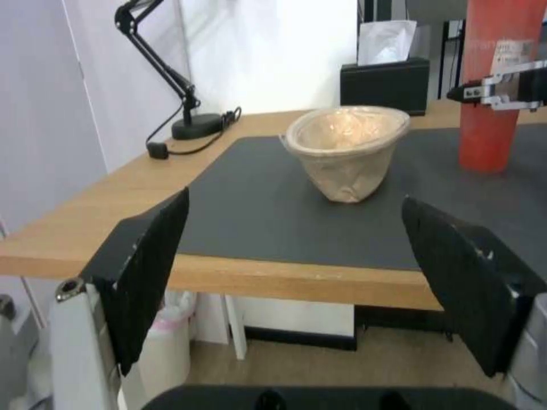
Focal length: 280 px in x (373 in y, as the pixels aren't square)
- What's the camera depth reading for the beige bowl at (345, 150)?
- 287 millimetres
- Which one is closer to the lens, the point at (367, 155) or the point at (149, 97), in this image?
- the point at (367, 155)
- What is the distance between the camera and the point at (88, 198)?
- 488 millimetres
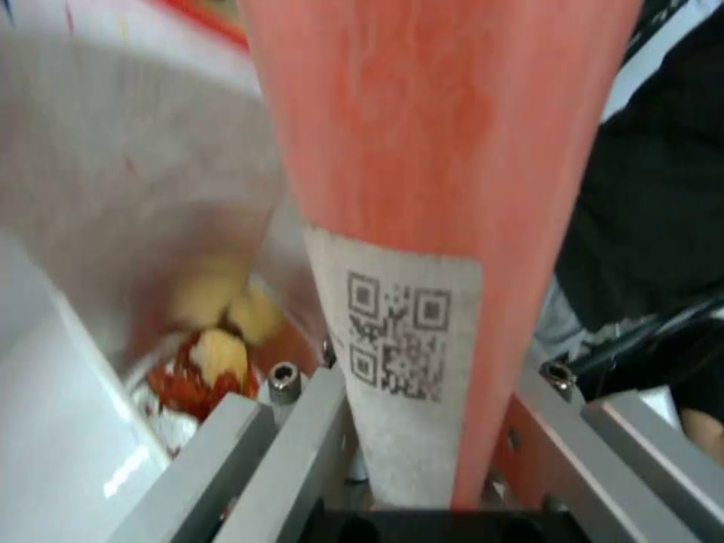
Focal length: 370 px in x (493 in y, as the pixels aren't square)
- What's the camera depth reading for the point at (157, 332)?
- 349 millimetres
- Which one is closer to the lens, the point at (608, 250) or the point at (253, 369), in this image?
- the point at (253, 369)
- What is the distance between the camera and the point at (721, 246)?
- 517 millimetres
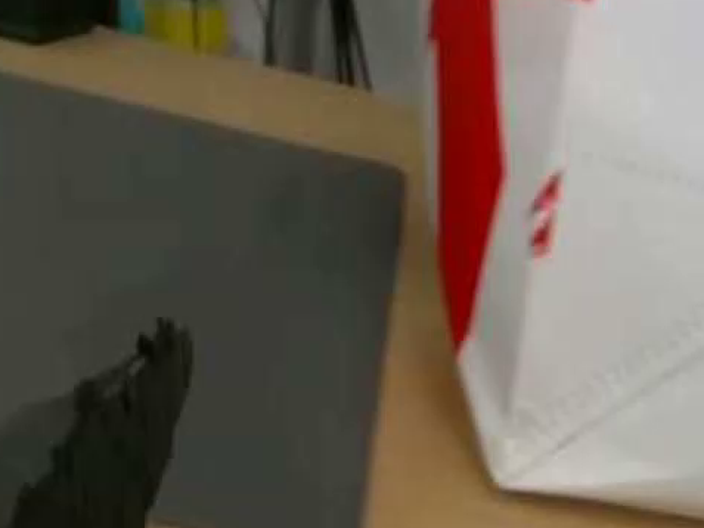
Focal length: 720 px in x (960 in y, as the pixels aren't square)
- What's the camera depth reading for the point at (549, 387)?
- 237 millimetres
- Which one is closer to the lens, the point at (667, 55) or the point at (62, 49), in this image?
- the point at (667, 55)
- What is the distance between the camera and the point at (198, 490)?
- 239 millimetres
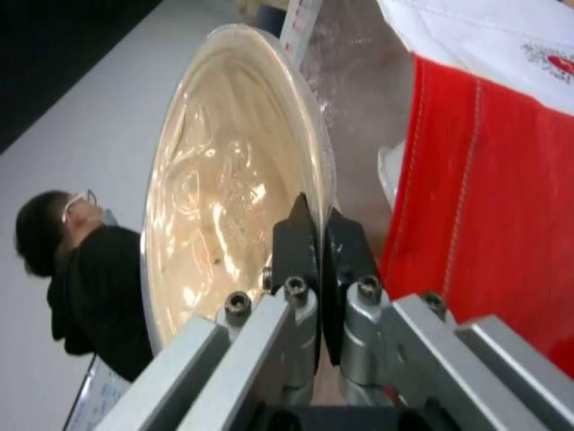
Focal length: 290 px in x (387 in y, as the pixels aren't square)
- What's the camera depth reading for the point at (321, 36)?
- 304 millimetres
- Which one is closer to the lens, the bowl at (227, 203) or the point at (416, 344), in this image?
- the point at (416, 344)
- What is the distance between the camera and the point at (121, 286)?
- 719 millimetres
